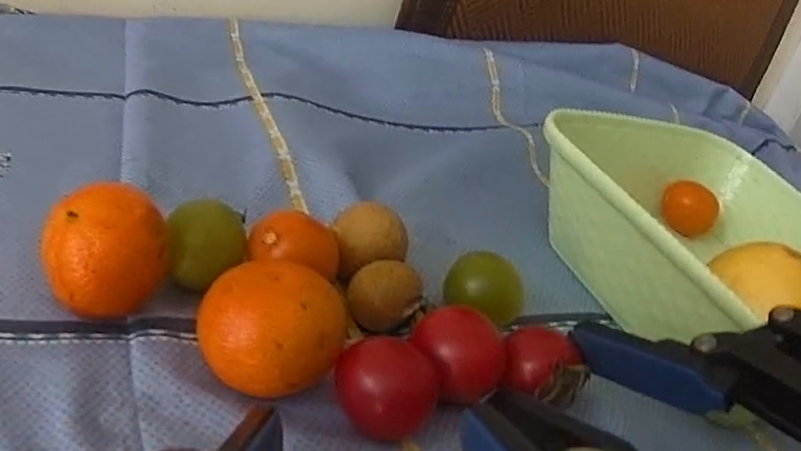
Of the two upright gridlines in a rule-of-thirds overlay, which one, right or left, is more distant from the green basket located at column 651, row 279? Left
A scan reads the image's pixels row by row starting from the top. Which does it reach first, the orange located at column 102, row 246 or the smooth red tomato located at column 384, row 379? The orange
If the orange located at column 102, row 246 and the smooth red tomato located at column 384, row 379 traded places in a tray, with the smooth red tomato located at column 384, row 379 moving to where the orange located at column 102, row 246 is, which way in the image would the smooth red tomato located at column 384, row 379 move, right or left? Left
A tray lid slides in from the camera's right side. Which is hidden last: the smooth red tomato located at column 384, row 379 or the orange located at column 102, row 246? The orange
